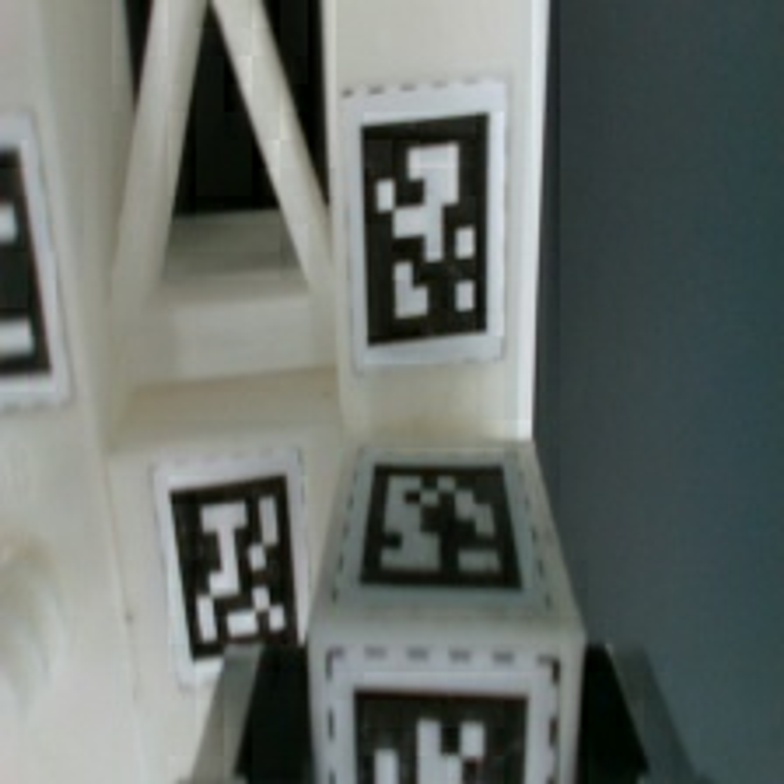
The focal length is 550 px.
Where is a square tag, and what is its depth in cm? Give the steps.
Location: (425, 166)
Endpoints: (351, 226), (502, 221)
Apparent size = √((502 - 351)² + (226 - 221)²) = 151 px
Actual size ≈ 2.5 cm
Depth = focal length × actual size / apparent size = 550 × 2.5 / 151 = 9.1 cm
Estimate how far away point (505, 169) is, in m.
0.089
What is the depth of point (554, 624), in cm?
6.6
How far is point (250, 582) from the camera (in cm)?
10.3
